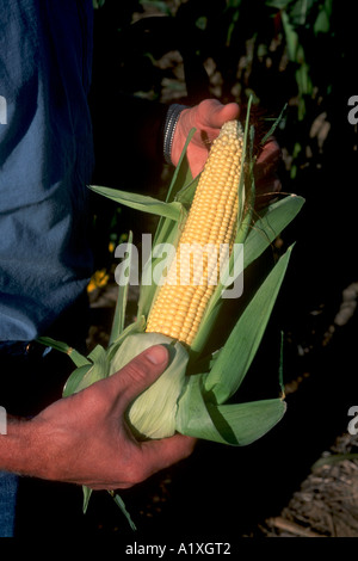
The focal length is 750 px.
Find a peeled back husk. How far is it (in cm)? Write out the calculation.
Position in the image: (160, 392)
Edge pixels: (152, 333), (158, 437)
Size in the image = √((158 − 152)² + (437 − 333)²) = 104 px
True size ≈ 8.1 cm
Depth = focal length × true size / size in the image = 750 × 8.1 / 104 = 58.4 cm
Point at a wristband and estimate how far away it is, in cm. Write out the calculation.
Position in the image: (171, 129)
Edge pixels: (166, 161), (176, 104)
Size in the image = √((176 − 166)² + (161 − 104)²) = 58 px
True size ≈ 5.8 cm
Depth = focal length × true size / size in the image = 750 × 5.8 / 58 = 75.0 cm
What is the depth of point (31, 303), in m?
0.62
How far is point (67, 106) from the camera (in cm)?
59.2
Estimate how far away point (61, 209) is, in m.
0.60
